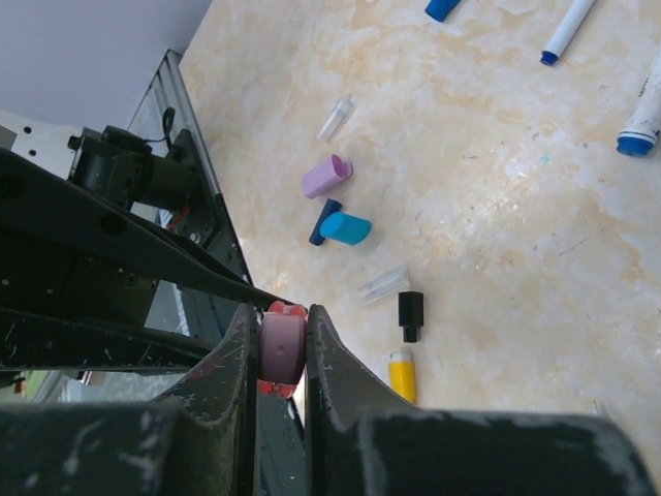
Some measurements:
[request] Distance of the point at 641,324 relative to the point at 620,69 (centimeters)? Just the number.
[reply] 13.3
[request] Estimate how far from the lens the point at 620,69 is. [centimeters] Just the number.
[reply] 24.5
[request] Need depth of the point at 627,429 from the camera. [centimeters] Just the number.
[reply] 21.4
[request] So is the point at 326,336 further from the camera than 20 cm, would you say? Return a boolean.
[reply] False
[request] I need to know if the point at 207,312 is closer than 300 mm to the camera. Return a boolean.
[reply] False
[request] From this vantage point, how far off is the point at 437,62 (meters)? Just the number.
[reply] 0.330
